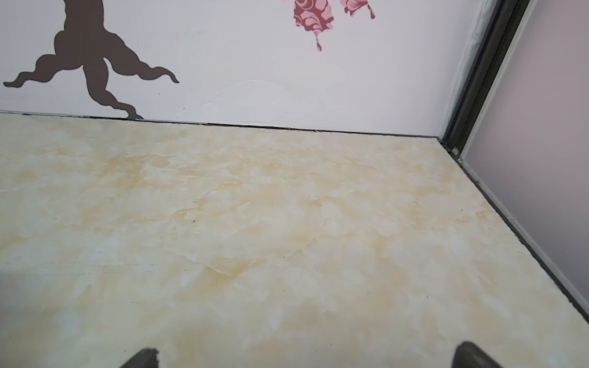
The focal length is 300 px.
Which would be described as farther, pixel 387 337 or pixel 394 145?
pixel 394 145

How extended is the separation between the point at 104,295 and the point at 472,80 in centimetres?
57.0

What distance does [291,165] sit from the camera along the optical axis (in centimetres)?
41.2

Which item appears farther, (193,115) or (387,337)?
(193,115)

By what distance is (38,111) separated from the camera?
493 mm

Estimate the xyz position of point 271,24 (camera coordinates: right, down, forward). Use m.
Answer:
(-0.034, -0.226, 0.462)

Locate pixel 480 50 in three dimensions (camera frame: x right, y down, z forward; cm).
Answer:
(30.1, -20.2, 47.8)

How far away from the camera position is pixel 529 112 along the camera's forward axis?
40.9cm

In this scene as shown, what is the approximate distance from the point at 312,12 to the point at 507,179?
37.3 cm

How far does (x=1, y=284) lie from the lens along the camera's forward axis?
0.248m

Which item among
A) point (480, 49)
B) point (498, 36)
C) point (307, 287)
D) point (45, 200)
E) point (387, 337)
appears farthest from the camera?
point (480, 49)

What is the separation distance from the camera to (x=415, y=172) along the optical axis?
1.388 ft

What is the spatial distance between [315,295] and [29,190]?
0.321 m

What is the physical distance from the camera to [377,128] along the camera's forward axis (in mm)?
548

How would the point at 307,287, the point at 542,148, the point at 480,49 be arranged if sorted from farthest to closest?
the point at 480,49
the point at 542,148
the point at 307,287

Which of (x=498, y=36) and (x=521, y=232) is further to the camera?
(x=498, y=36)

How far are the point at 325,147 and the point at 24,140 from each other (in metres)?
0.399

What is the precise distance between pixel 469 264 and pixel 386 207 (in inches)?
4.06

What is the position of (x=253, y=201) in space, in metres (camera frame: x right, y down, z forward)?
(-0.046, 0.019, 0.349)

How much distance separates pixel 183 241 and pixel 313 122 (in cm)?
31.9

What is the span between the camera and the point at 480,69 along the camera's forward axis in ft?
1.566

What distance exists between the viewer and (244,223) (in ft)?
1.052

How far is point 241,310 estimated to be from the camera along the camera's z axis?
24.5cm
